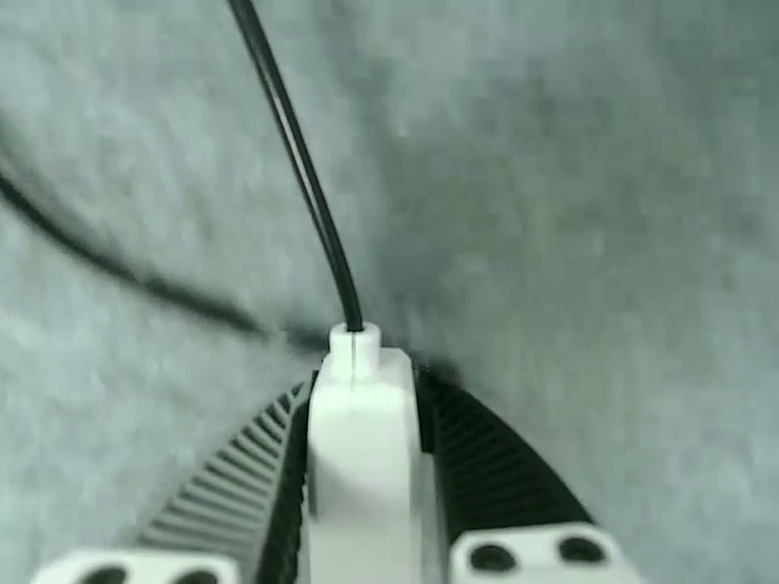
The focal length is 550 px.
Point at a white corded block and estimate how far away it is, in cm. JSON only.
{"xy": [363, 425], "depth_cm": 10.3}
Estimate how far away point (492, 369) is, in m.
0.15
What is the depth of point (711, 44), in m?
0.11
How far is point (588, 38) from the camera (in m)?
0.11
